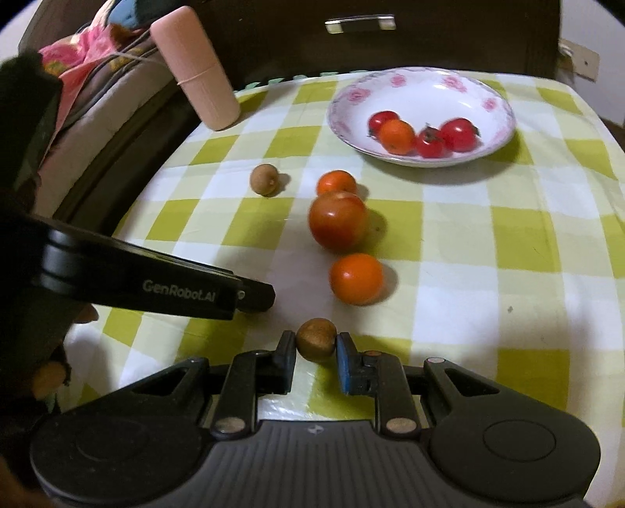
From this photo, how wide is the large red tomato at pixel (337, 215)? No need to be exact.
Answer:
4 cm.
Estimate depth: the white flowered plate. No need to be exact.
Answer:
27 cm.
